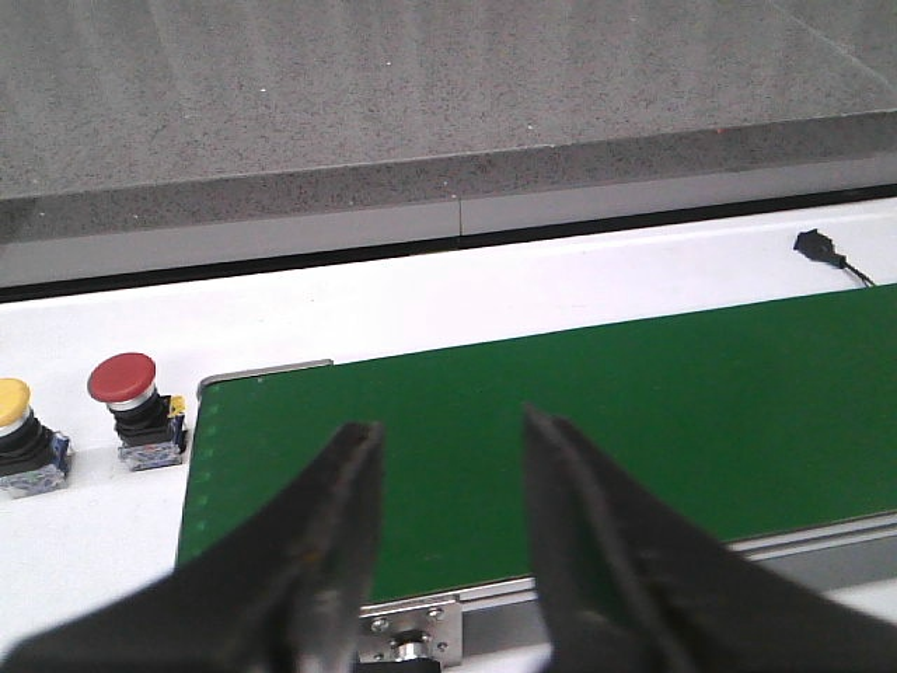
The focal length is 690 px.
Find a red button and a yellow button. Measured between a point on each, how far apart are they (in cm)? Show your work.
Red button: at (126, 375), depth ≈ 40.9 cm
Yellow button: at (14, 391), depth ≈ 40.4 cm
Gap across the image ≈ 6.3 cm
Depth gap = 40.9 - 40.4 = 0.5 cm
Total distance = √(gap across the image² + depth gap²) = √(6.3² + 0.5²) = 6.3 cm
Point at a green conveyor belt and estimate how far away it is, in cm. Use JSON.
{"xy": [751, 412], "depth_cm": 37.3}
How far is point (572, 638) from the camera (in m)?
0.093
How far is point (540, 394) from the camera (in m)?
0.390
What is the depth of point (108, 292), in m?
0.583
